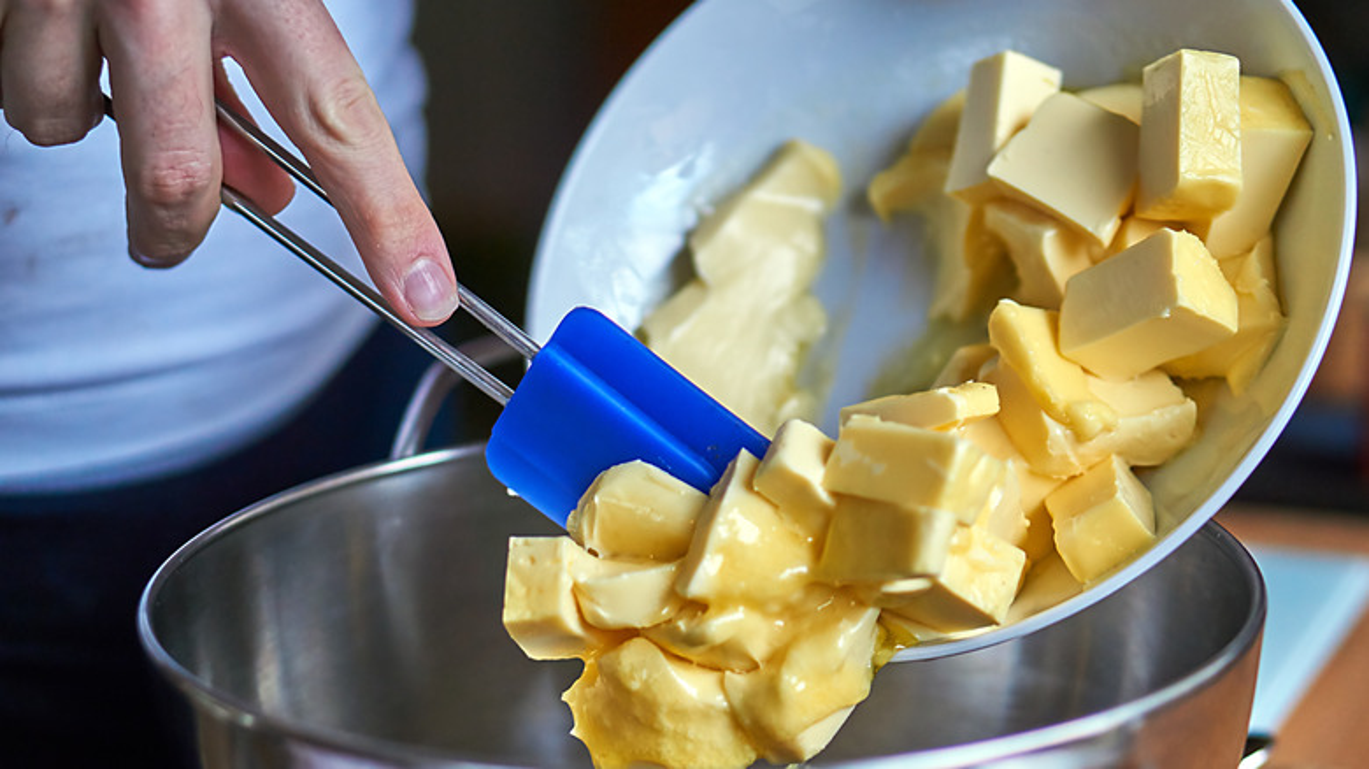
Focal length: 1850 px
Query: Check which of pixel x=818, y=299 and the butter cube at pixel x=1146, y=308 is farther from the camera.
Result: Pixel x=818, y=299 is deeper.
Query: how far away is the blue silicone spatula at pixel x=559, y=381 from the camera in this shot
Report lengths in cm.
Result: I'd say 53.1 centimeters.
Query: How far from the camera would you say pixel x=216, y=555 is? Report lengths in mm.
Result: It's roughly 557 millimeters from the lens.
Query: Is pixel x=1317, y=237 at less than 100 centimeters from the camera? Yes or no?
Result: Yes
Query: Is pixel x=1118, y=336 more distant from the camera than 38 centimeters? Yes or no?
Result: Yes
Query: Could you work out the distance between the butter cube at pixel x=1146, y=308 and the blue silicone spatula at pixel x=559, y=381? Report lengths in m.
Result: Estimated: 0.172 meters.
